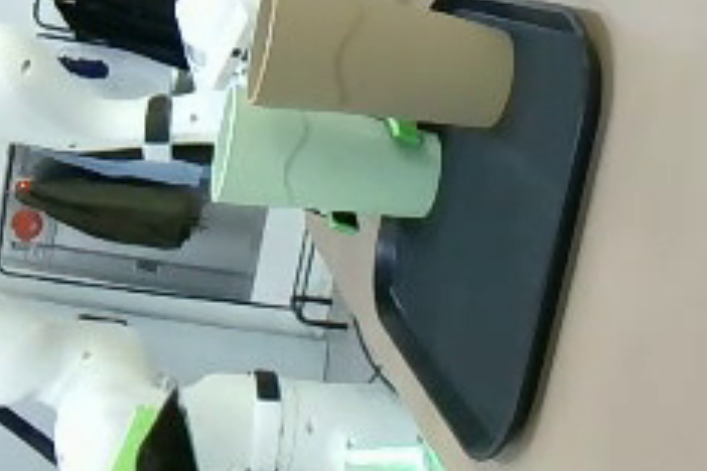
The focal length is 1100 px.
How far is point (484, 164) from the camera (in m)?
0.71
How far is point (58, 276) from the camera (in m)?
4.39
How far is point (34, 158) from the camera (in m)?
4.26
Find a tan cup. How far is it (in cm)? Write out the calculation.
Position in the image: (333, 46)
Edge pixels: (253, 35), (508, 86)
Apparent size = sqrt((508 - 253)**2 + (86 - 35)**2) = 260 px
Physical size ~ 16.3 cm
Depth = focal length * physical size / apparent size = 1100 * 16.3 / 260 = 69.0 cm
